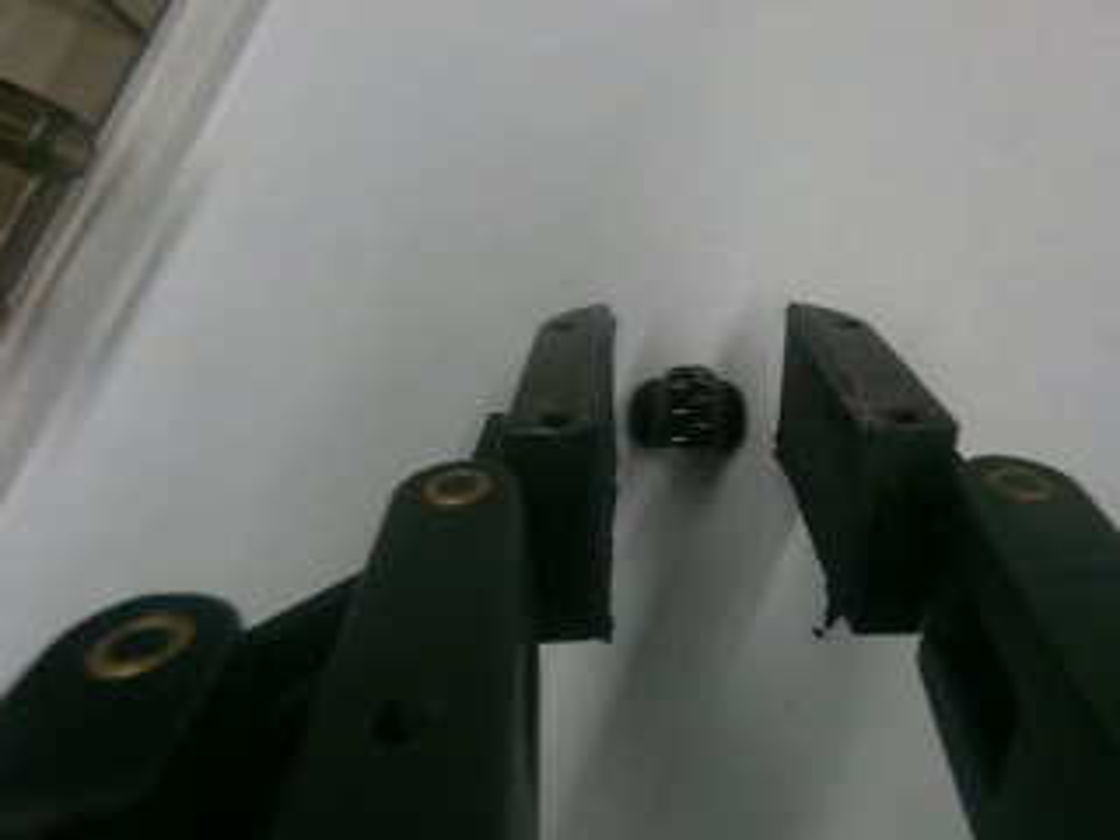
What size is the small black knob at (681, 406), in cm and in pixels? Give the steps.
Physical span ≈ 1.6 cm
Endpoints: (631, 404), (743, 409)
Apparent span = √((743 − 631)² + (409 − 404)²) = 112 px
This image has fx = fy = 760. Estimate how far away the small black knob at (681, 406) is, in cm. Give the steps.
Depth = focal length × physical span ÷ apparent span = 760 × 1.6 ÷ 112 = 10.9 cm
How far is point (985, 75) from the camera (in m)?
0.12
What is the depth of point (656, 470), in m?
0.11
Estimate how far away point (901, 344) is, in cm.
11.4
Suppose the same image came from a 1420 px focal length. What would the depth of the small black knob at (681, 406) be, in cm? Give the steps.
Depth = focal length × physical span ÷ apparent span = 1420 × 1.6 ÷ 112 = 20.3 cm
